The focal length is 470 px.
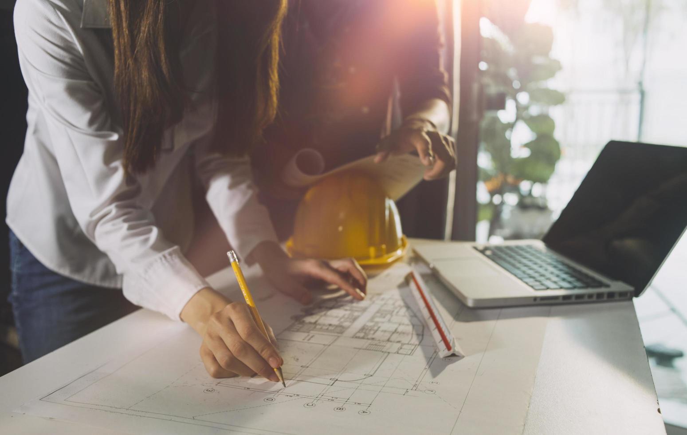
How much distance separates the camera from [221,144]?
870 mm

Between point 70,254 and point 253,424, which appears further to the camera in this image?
point 70,254

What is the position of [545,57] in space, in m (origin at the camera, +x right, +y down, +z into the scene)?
(0.82, -0.65, 1.93)

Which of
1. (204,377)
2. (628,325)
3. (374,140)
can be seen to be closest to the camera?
(204,377)

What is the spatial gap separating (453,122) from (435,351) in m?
1.21

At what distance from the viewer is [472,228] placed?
1906mm

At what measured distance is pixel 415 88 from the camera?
43.9 inches

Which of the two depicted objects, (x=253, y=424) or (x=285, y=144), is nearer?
(x=253, y=424)

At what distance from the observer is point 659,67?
186cm

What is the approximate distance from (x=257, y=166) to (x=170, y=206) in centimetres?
20

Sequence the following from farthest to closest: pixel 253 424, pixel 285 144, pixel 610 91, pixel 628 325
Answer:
pixel 610 91 > pixel 285 144 > pixel 628 325 > pixel 253 424

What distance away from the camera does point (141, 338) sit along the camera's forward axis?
0.63 metres

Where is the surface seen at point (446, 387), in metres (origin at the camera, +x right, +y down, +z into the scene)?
(0.11, 0.17, 0.49)

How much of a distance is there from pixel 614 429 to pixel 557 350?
0.16 m

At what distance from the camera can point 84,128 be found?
64 centimetres

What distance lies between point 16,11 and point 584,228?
0.94 m

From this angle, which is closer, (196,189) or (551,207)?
(196,189)

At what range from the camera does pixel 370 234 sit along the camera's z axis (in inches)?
35.2

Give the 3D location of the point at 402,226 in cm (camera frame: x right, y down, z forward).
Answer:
(20, 3, 162)

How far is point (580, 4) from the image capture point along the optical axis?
190 cm

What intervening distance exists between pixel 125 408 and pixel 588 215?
80cm

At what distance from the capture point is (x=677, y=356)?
154 centimetres

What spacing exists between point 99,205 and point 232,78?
293 millimetres
